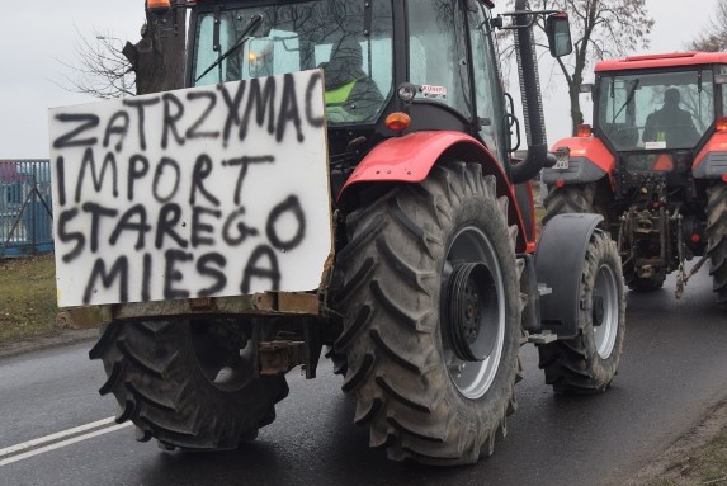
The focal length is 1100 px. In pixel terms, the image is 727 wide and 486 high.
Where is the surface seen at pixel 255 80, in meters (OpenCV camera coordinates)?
(-0.52, -0.78, 5.26)

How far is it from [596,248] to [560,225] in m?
0.30

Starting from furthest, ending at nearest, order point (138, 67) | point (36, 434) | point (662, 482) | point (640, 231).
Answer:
point (138, 67), point (640, 231), point (36, 434), point (662, 482)

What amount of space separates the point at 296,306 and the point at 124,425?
8.74ft

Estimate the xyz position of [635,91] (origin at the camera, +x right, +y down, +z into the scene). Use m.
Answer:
(3.05, -1.70, 12.21)

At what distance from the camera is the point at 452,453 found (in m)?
5.58

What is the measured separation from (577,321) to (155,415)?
2738mm

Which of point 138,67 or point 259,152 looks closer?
point 259,152

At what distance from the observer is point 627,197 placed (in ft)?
40.2

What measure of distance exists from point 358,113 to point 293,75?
915 millimetres

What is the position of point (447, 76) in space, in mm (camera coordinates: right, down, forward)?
(488, -969, 6362)

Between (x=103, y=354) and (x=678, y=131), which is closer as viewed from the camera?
(x=103, y=354)

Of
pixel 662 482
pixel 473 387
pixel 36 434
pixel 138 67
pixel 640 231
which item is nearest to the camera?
pixel 662 482

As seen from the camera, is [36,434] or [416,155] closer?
[416,155]

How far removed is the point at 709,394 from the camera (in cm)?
757

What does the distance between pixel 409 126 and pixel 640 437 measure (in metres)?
2.30

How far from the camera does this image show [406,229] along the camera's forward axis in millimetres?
5294

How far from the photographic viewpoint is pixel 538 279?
7.14m

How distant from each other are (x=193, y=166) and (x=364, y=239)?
90 cm

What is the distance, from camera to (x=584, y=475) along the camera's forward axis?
18.8 ft

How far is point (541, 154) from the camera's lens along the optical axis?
7.11 m

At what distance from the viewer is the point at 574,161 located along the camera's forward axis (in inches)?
462

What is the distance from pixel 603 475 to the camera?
5.71 meters
